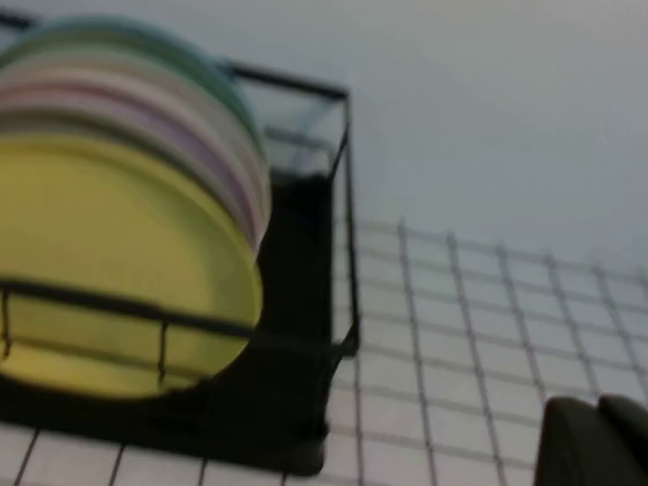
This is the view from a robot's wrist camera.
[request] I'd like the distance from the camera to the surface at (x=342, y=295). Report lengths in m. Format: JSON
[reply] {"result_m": 0.55}
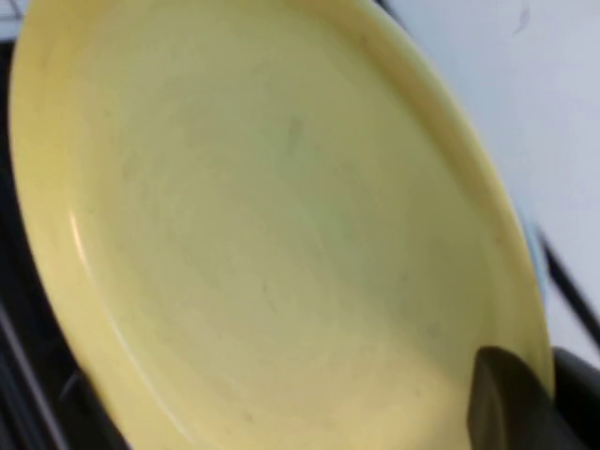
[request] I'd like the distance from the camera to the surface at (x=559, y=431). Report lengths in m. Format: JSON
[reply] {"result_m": 0.08}
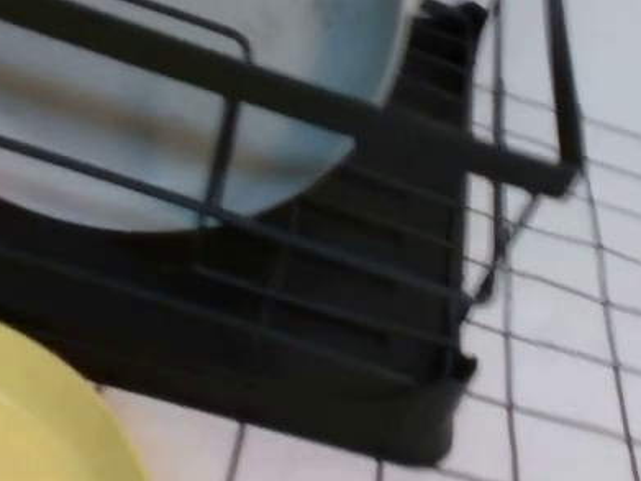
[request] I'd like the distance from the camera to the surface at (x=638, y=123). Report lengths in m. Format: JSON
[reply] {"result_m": 0.58}
